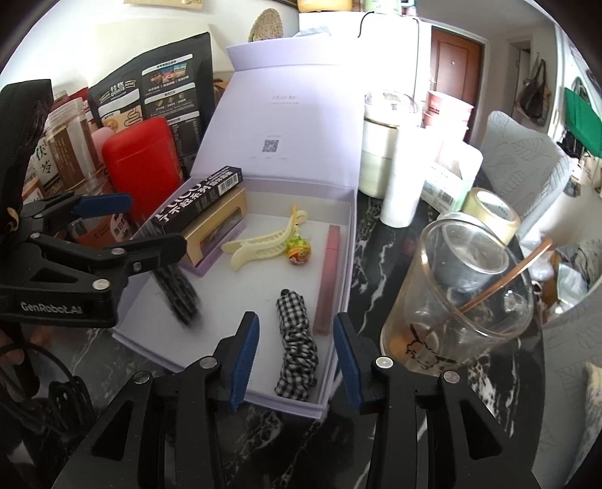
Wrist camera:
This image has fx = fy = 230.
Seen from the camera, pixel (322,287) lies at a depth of 21.8 cm.
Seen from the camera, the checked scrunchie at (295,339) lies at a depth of 16.1 cm.
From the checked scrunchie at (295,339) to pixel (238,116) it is 29.8 cm.
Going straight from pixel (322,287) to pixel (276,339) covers 6.5 cm.
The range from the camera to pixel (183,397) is 5.7 cm.
